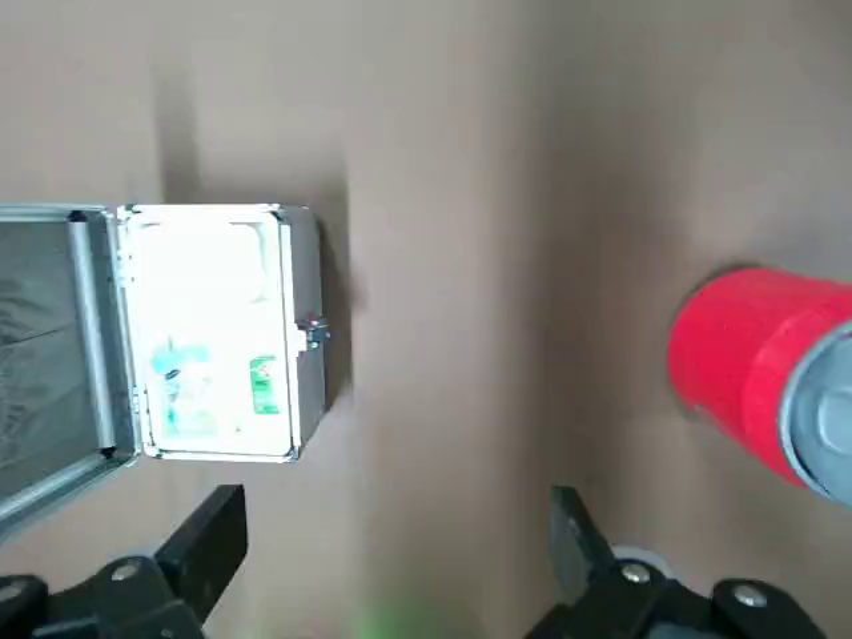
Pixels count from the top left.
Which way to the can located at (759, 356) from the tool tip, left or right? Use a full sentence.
In this image, the can located at (759, 356) sits on the gripper's right.
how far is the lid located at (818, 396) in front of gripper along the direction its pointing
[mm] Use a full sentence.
Projected onto the approach axis, the distance from the fingertips to the lid located at (818, 396) comes to 241 mm.
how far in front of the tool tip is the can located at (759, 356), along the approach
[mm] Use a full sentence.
In the gripper's forward direction, the gap from the tips to the can located at (759, 356) measures 276 mm.
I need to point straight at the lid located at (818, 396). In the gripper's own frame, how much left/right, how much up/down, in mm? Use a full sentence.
The in-plane displacement from the gripper axis to the lid located at (818, 396) amounts to 304 mm right and 33 mm down.
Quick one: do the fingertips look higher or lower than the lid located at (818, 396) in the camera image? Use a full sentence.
The fingertips are lower in the camera image.
